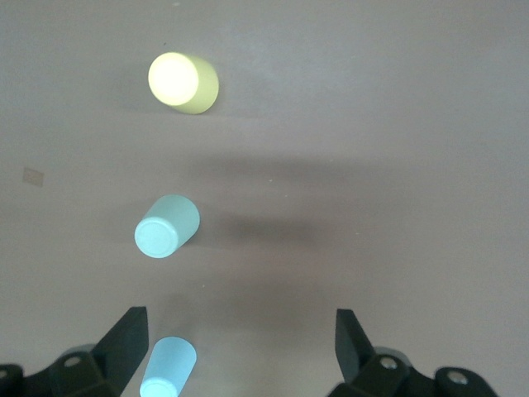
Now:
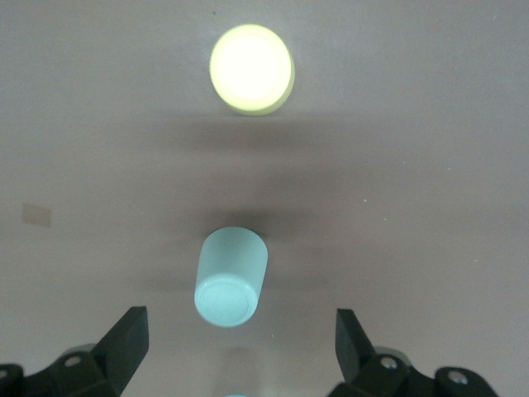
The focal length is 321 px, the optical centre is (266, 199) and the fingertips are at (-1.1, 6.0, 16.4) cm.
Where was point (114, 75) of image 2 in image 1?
[95, 81]
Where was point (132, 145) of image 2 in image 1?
[104, 129]
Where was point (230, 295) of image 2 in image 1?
[159, 234]
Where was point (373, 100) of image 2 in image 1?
[273, 108]
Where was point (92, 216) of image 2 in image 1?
[73, 179]
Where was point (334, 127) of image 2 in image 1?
[246, 125]
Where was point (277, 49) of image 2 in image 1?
[187, 68]
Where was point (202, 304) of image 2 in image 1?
[138, 238]
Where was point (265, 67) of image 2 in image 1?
[180, 79]
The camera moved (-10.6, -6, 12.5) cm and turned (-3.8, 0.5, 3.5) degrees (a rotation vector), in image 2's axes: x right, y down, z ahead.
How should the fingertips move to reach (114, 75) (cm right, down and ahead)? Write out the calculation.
In image 1: (95, 81)
Lens distortion: small
With the camera's turn undone = (95, 81) rotated by (3.8, -0.5, -3.5) degrees = (79, 67)
Disparity in x = 79 - 114 = -35 px
Pixels from centre = 79 - 266 = -187 px
Depth = (focal length * move right - pixels from centre * move ahead) / disparity = (321 * (-10.6) - (-187) * 12.5) / (-35) = (-3402.6 - (-2337.5)) / (-35) = -1065.1 / (-35) = 30.4 cm
Right of the camera: about -14.5 cm
Down from the camera: about -11.8 cm
Offset = (right, down, depth) - fingertips = (-14.5, -11.8, 30.4) - (-1.1, 6.0, 16.4) = (-13.4, -17.8, 14.0) cm
Would closing now pinch that exact spot? no
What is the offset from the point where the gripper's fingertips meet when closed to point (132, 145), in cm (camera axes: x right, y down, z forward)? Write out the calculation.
In image 1: (104, 129)
Lens distortion: small
With the camera's turn undone = (104, 129) rotated by (3.8, -0.5, -3.5) degrees = (93, 116)
Disparity in x = 93 - 132 = -39 px
Pixels from centre = 93 - 266 = -173 px
Depth = (focal length * move right - pixels from centre * move ahead) / disparity = (321 * (-10.6) - (-173) * 12.5) / (-39) = (-3402.6 - (-2162.5)) / (-39) = -1240.1 / (-39) = 31.8 cm
Right of the camera = (x - centre x) * depth / focal length = (132 - 266) * 31.8 / 321 = -13.3 cm
Down from the camera = (y - centre y) * depth / focal length = (145 - 199) * 31.8 / 321 = -5.3 cm
Offset = (right, down, depth) - fingertips = (-13.3, -5.3, 31.8) - (-1.1, 6.0, 16.4) = (-12.2, -11.3, 15.4) cm
Would closing now pinch that exact spot? no
